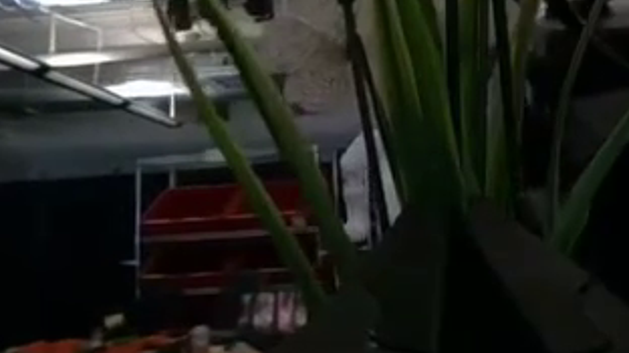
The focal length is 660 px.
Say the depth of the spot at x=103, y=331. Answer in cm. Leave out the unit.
305.8
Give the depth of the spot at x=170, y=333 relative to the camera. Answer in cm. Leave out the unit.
306.4
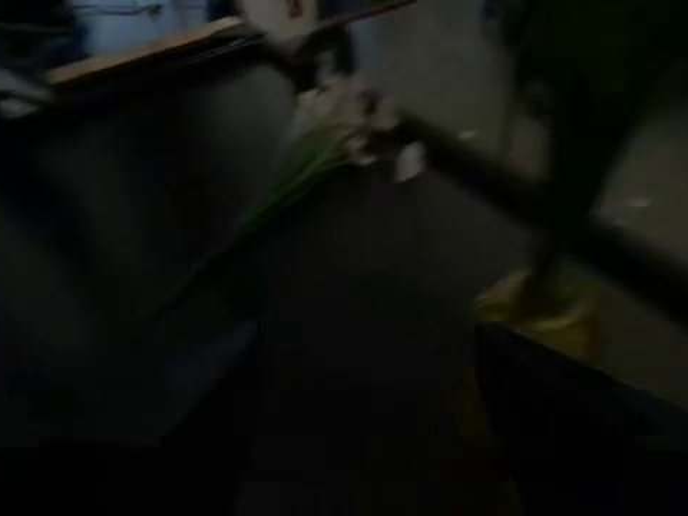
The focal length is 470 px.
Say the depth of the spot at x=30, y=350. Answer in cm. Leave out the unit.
31.7
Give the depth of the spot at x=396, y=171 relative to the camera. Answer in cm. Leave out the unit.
44.4
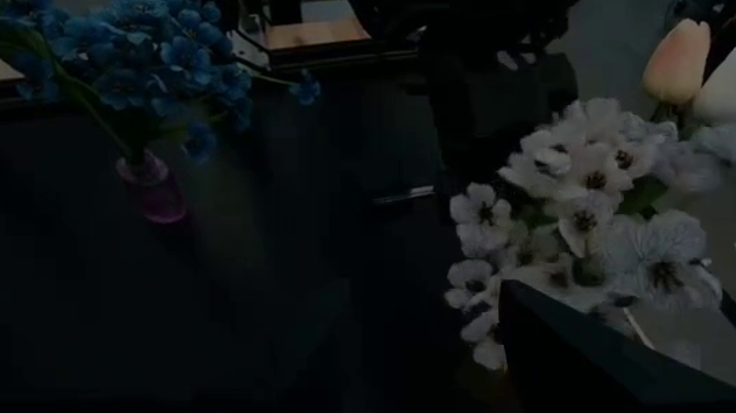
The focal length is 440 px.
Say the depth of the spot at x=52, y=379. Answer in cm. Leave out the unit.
41.6
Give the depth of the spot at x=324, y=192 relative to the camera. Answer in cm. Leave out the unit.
57.7
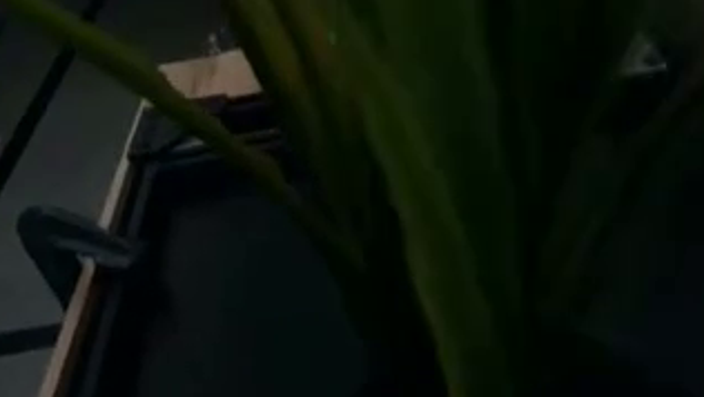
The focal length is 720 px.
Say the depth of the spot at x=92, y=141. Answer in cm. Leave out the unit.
232.5
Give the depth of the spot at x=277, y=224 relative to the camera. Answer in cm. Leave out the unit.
43.4
